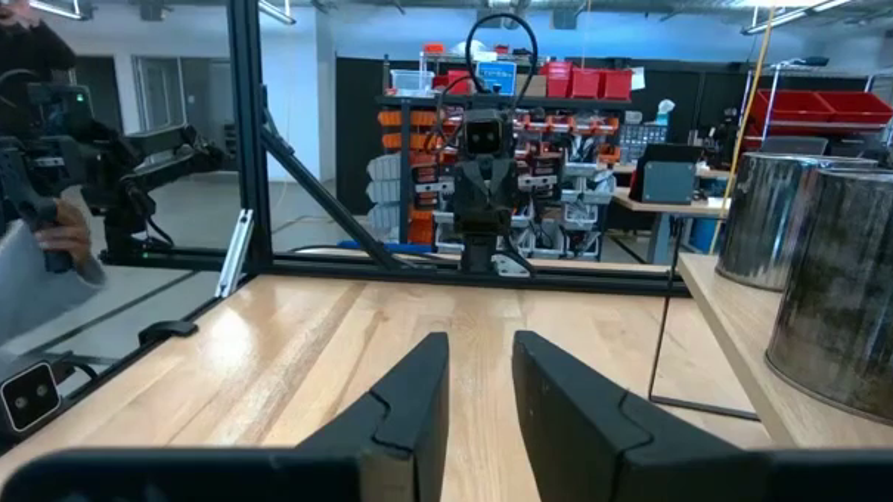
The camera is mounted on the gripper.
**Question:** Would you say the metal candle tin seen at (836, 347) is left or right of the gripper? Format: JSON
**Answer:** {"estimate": "right"}

